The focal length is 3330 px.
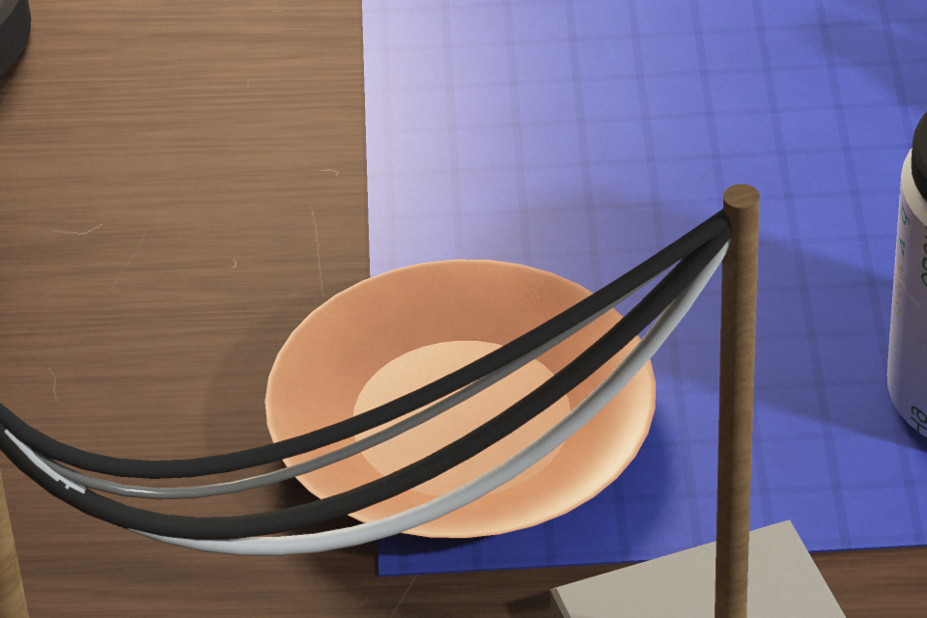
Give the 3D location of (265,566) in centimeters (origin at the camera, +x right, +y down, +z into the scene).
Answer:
(-8.1, 10.4, 135.3)

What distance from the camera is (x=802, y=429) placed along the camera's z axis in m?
1.395

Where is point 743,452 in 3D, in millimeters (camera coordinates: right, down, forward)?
(101, 52, 1198)

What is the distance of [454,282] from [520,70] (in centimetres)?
16.3

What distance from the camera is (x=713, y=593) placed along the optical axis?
4.305 feet

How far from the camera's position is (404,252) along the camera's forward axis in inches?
58.39

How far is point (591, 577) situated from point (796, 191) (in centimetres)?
26.1

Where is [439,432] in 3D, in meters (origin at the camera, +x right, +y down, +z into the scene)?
(-0.010, 0.052, 1.397)

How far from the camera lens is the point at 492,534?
52.52 inches

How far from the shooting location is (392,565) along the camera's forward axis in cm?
134.9

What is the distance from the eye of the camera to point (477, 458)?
138.5cm

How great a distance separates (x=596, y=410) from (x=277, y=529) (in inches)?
4.66

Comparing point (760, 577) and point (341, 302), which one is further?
point (341, 302)

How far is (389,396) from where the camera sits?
141.3 cm

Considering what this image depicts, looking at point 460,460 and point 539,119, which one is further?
point 539,119

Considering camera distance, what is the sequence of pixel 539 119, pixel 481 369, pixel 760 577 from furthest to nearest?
pixel 539 119 → pixel 760 577 → pixel 481 369

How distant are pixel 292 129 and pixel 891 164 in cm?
27.7

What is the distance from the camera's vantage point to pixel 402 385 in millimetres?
1417

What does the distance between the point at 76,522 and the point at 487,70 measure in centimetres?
32.9

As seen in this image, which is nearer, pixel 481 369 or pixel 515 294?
pixel 481 369

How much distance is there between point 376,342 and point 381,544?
0.358 feet

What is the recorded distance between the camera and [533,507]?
4.427ft

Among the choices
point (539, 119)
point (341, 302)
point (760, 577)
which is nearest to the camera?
point (760, 577)
